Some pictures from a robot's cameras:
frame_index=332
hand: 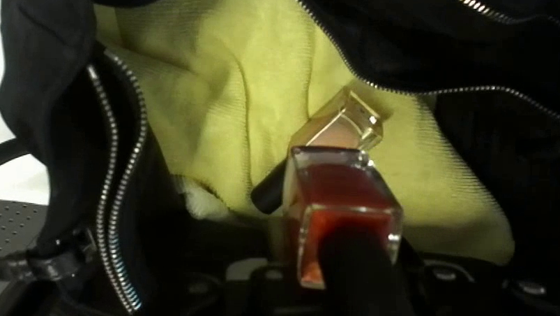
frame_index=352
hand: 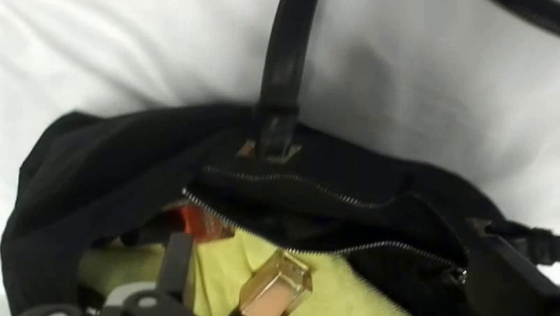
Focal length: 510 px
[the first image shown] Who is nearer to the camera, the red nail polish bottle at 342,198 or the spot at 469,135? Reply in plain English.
The nearer one is the red nail polish bottle at 342,198.

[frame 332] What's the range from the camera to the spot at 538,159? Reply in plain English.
Its depth is about 26.1 centimetres.

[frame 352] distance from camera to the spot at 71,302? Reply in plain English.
19.3 centimetres.

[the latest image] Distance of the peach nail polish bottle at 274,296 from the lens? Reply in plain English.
The depth is 31.9 centimetres.

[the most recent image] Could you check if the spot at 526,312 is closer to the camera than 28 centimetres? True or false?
True.

